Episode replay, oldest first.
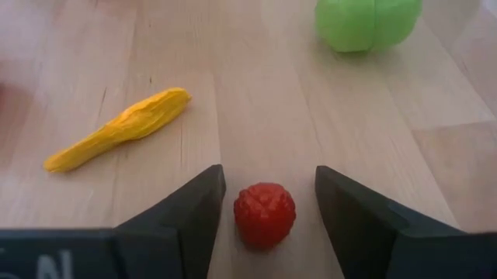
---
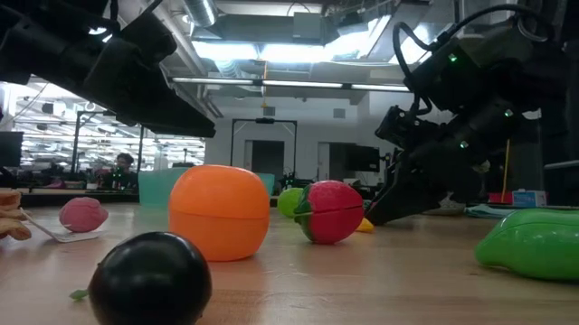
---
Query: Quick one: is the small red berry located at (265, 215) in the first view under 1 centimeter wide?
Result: No
